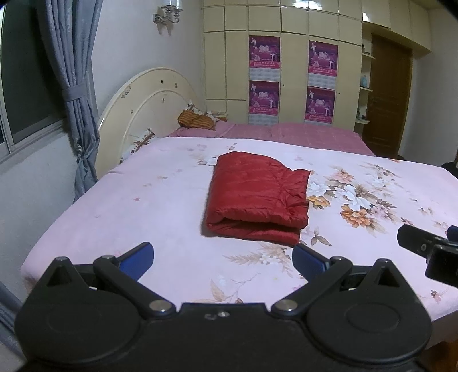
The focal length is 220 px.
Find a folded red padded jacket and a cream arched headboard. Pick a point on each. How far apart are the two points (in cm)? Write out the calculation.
Folded red padded jacket: at (256, 197), depth ≈ 46.5 cm
Cream arched headboard: at (146, 109), depth ≈ 139.0 cm
Offset across the image ≈ 89.1 cm
Depth offset = 139.0 - 46.5 = 92.5 cm
Total distance = sqrt(offset across the image^2 + depth offset^2) = sqrt(89.1^2 + 92.5^2) = 128.4 cm
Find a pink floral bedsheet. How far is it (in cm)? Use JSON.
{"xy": [137, 206], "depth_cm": 54.3}
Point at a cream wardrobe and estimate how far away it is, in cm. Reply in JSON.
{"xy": [295, 57], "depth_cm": 211.9}
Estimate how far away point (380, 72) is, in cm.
215.6
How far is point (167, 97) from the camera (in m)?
1.643
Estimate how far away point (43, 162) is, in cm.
72.4
